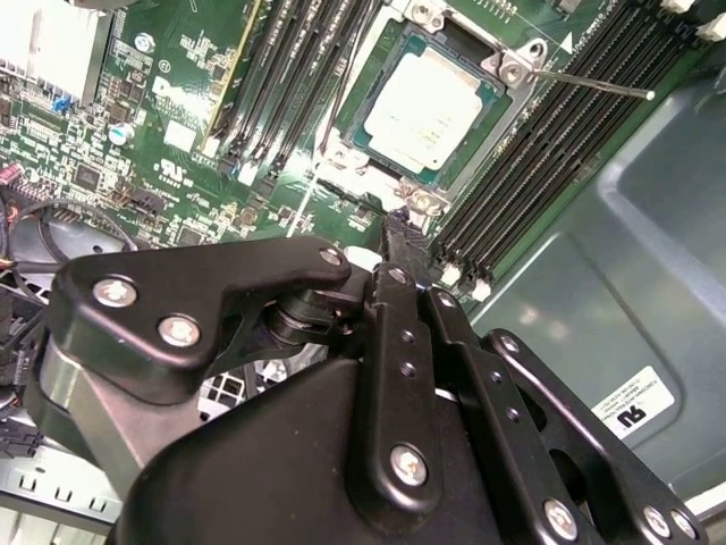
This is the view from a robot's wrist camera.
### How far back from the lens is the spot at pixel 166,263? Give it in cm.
around 8.4 cm

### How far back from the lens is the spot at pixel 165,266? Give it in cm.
around 8.3 cm

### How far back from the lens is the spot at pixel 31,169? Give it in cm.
around 22.9 cm

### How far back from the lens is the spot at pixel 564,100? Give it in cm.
around 20.1 cm

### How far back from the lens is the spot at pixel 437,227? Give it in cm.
around 24.0 cm

